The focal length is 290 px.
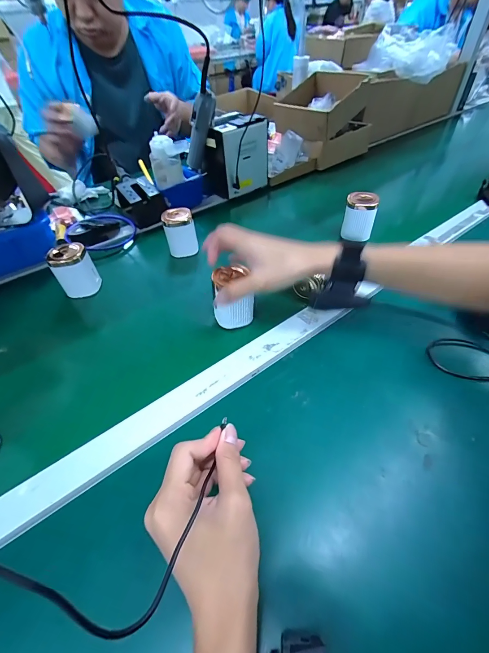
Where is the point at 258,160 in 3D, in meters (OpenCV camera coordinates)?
(0.033, -0.388, 0.684)

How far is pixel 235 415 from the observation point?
0.339 metres

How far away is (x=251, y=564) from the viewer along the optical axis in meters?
0.186

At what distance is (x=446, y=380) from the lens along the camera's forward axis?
0.354m

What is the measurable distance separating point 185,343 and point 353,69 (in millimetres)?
979

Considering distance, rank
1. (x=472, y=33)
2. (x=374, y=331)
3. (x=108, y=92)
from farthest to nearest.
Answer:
(x=472, y=33), (x=108, y=92), (x=374, y=331)

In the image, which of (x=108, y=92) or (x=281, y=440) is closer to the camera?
(x=281, y=440)

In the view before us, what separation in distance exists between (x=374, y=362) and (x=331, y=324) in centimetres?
7.3

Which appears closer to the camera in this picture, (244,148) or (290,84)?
(244,148)

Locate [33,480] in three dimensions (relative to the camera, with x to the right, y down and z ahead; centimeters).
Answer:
(-21.4, 15.6, 29.6)

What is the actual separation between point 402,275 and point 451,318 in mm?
95

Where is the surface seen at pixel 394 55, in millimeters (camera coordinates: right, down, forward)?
(419, -759, 818)

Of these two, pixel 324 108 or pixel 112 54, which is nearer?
pixel 324 108

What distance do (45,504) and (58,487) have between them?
17 mm

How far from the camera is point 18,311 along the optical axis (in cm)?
48.9

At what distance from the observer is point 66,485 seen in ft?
0.956

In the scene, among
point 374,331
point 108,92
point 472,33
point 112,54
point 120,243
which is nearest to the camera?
point 374,331

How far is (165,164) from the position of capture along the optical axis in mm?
615

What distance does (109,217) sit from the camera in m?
0.660

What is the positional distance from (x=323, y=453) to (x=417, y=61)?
41.89 inches

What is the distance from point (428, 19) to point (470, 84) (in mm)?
748

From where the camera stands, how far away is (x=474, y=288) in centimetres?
30.4

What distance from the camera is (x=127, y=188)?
2.007 feet
